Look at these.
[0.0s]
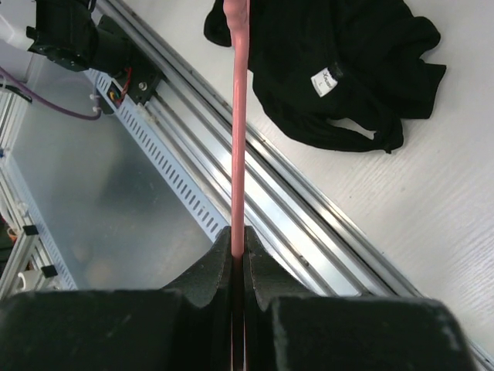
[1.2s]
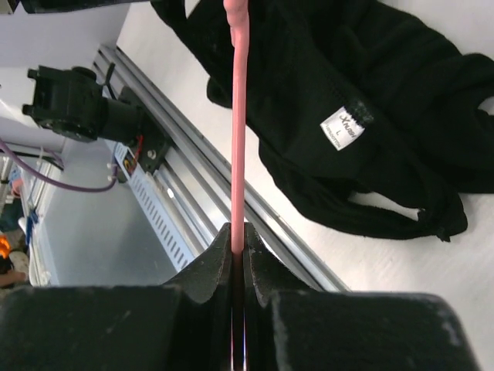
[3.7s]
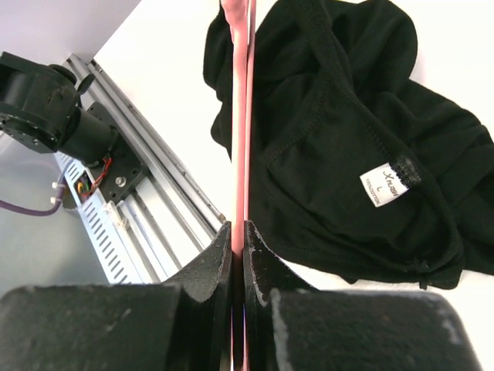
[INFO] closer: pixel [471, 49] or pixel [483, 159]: pixel [483, 159]
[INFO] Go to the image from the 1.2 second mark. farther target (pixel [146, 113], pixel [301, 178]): pixel [146, 113]
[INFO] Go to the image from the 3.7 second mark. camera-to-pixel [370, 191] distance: 7.6 in
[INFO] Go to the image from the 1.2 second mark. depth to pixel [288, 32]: 9.9 in
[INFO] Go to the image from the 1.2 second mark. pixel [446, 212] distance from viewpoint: 7.1 in
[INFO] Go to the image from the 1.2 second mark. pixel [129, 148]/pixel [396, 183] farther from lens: pixel [129, 148]
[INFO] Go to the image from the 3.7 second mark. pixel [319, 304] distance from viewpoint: 1.3 in
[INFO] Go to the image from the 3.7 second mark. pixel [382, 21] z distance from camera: 9.7 in
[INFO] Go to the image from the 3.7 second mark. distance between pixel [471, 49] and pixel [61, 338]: 13.0 in
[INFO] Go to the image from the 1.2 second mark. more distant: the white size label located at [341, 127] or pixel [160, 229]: pixel [160, 229]
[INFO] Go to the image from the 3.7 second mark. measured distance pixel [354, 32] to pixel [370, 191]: 5.9 in
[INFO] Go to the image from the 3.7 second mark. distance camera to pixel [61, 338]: 1.2 in
